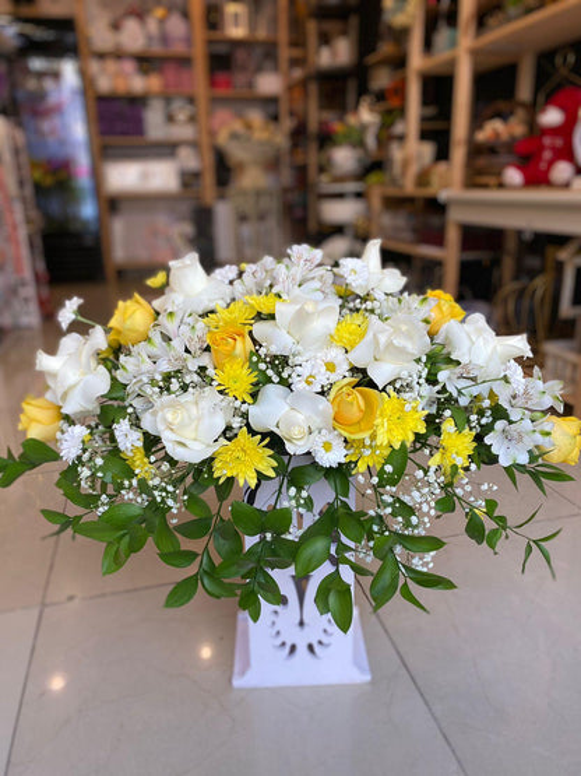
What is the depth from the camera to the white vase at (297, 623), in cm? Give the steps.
Edges: (276, 479), (276, 687)
Actual size parallel to the image plane: about 30.6 cm
Size in pixels = 687 - 479 = 208 px
Focal length: about 590 px
Depth = focal length * actual size / size in pixels = 590 * 30.6 / 208 = 86.8 cm
